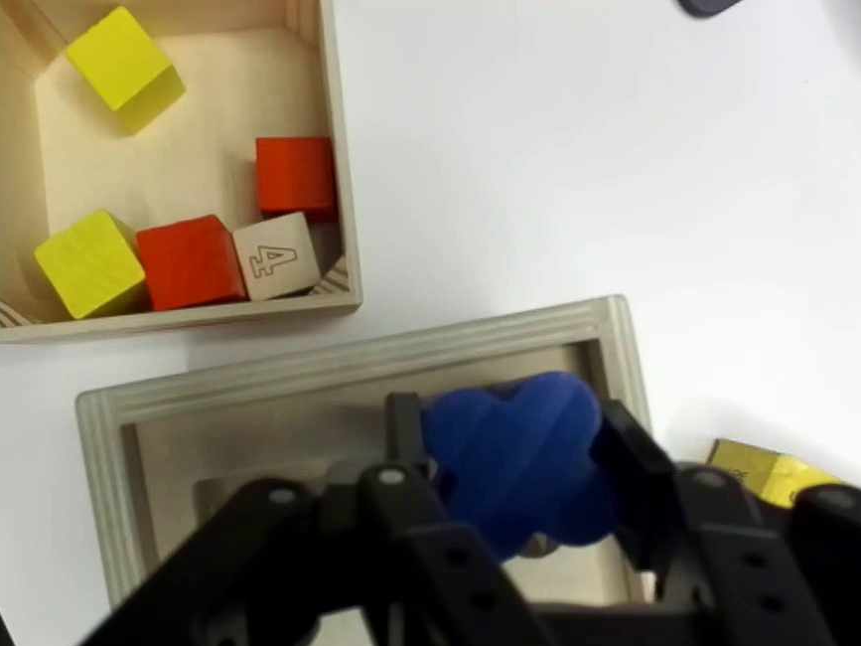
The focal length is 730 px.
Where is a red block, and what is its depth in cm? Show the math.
Pixel: (189, 259)
Edges: (146, 276), (236, 255)
Span in pixels = sqrt((236 - 146)^2 + (276 - 255)^2) = 92 px
Actual span ≈ 3.2 cm
Distance = focal length * actual span / span in pixels = 730 * 3.2 / 92 = 25.4 cm
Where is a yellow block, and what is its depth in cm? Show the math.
Pixel: (118, 58)
Edges: (98, 93), (155, 45)
Span in pixels = sqrt((155 - 98)^2 + (93 - 45)^2) = 75 px
Actual span ≈ 2.9 cm
Distance = focal length * actual span / span in pixels = 730 * 2.9 / 75 = 28.2 cm
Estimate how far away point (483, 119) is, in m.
0.322
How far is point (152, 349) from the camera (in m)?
0.314
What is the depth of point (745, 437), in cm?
32.7
